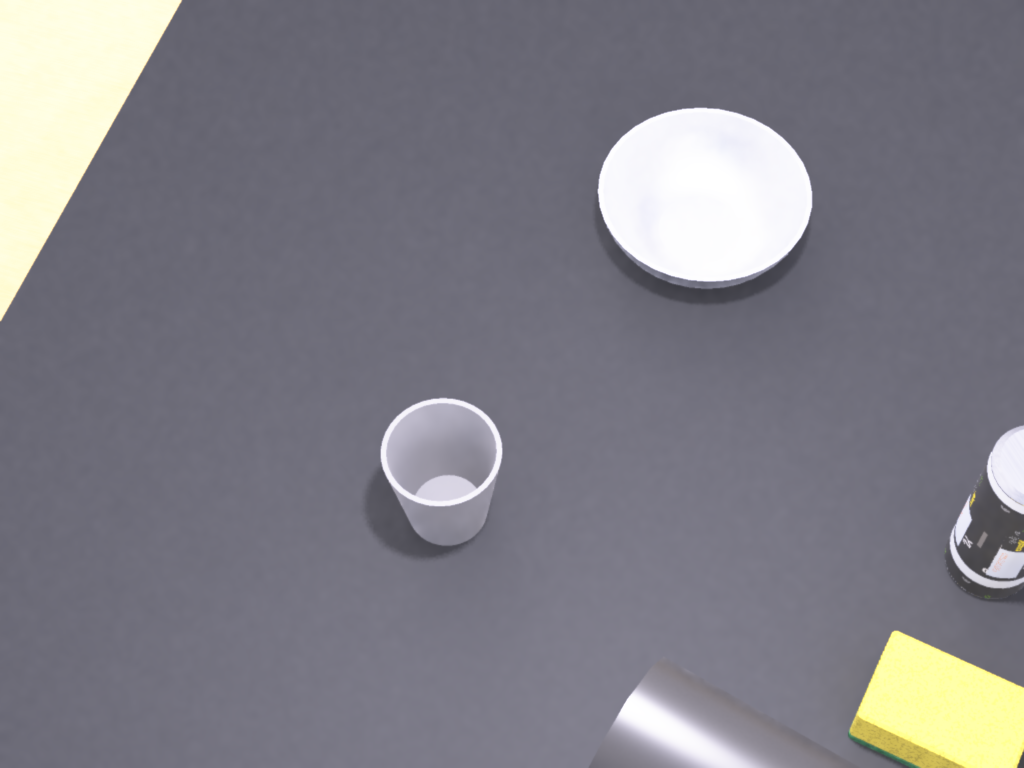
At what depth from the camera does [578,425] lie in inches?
43.43

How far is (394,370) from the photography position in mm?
1126

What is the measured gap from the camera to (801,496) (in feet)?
3.528

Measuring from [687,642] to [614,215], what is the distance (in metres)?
0.301

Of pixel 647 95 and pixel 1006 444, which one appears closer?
pixel 1006 444

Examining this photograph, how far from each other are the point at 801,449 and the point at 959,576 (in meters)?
0.129

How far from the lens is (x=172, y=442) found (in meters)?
1.101

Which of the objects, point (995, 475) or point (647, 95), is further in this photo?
point (647, 95)

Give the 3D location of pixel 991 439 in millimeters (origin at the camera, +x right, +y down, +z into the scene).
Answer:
(309, 36, 1093)

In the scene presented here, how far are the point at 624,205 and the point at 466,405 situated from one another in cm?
22.6

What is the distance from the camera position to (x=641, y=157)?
1177 mm

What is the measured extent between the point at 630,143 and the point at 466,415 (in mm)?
255

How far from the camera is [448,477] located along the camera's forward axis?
108.1cm

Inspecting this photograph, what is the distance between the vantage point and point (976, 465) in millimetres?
1084

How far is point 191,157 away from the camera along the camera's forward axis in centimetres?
121.6

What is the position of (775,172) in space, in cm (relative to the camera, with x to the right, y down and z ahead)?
(18.2, -14.6, 116.8)
